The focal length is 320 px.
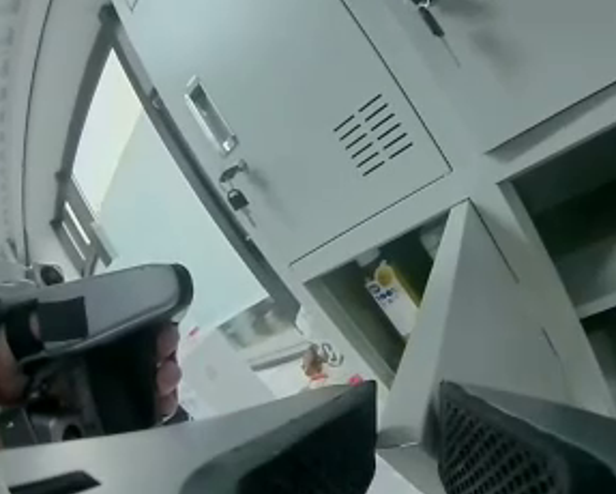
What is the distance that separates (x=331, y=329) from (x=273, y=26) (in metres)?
0.393

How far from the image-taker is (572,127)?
19.8 cm

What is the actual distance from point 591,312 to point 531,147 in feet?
0.808

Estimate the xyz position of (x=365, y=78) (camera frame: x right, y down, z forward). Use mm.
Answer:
(48, -161, 285)

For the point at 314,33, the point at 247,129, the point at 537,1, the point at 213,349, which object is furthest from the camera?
the point at 213,349

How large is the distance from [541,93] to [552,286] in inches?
7.81

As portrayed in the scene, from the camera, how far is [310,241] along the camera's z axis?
417mm

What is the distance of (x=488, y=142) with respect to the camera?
0.768 feet

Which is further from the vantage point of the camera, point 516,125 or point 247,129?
point 247,129

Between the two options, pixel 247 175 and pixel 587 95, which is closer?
pixel 587 95

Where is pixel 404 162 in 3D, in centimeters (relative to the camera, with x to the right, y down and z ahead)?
(9.2, -8.4, 30.2)

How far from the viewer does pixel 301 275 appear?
1.495 ft

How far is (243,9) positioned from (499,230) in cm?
36.5

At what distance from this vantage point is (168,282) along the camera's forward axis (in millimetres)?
169

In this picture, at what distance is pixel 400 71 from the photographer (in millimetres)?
264

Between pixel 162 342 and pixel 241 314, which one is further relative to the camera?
pixel 241 314

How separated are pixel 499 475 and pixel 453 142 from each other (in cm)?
26.6

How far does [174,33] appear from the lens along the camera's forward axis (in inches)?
15.44

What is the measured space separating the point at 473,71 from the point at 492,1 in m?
0.060

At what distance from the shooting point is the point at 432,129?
0.271m

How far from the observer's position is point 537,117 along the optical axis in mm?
203

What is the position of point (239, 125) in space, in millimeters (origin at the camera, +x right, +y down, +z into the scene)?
(-88, -146, 396)

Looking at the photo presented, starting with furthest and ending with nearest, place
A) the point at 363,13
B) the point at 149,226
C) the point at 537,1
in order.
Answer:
the point at 149,226
the point at 363,13
the point at 537,1
